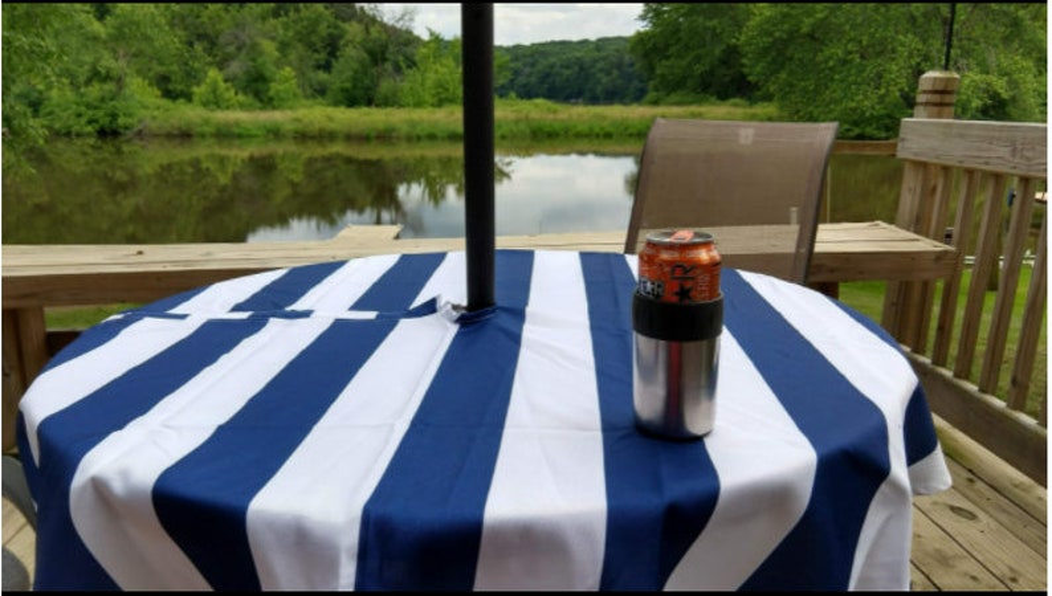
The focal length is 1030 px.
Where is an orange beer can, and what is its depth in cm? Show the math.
Position in the image: (679, 266)
Endpoints: (639, 265), (718, 268)
Size in the image = √((718 − 639)² + (268 − 265)²) = 79 px
Physical size ≈ 6.9 cm
Depth = focal length × physical size ÷ size in the image = 1030 × 6.9 ÷ 79 = 90.0 cm
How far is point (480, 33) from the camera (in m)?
1.120
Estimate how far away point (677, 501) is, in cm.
88.7
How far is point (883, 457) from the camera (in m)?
0.958
